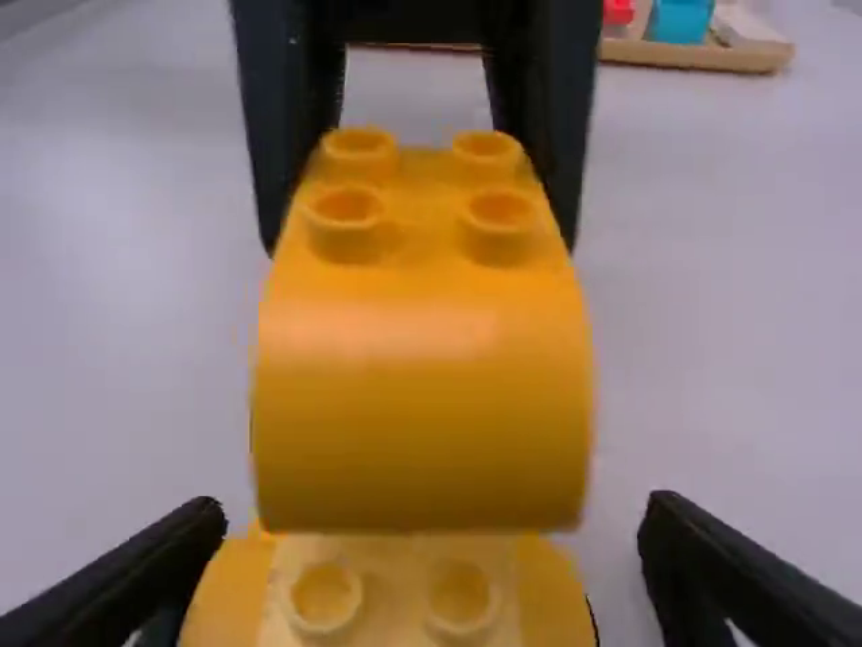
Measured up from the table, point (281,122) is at 82 millimeters.
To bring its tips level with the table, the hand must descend 21 millimeters.
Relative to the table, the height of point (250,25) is 91 millimeters.
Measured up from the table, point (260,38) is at 90 millimeters.
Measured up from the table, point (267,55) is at 88 millimeters.
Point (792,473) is 0 millimeters above the table.
